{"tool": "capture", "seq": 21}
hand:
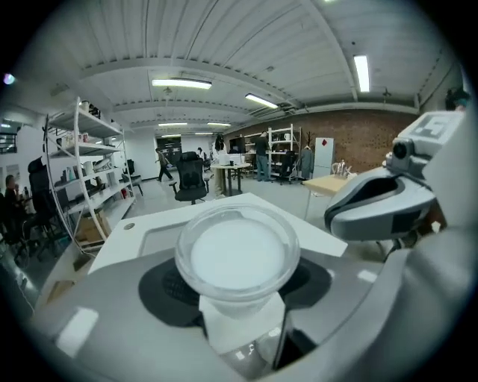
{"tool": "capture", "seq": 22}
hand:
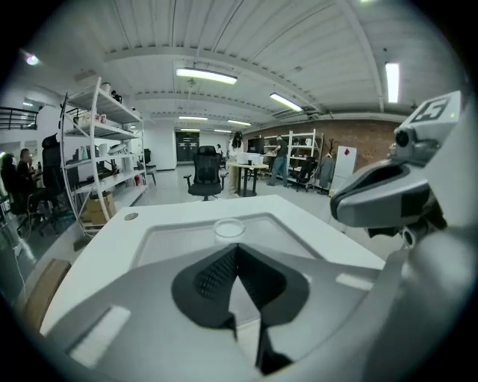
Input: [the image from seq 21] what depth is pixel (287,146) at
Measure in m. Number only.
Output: 3.00
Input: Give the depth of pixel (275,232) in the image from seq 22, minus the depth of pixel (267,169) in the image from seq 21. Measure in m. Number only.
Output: -2.69
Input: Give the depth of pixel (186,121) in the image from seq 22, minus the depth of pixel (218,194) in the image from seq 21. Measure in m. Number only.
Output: 1.70
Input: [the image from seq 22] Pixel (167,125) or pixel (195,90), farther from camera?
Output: pixel (167,125)
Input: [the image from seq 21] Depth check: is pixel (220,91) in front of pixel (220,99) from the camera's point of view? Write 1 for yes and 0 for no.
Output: 1
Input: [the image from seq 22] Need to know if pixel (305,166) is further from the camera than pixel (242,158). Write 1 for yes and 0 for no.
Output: 1
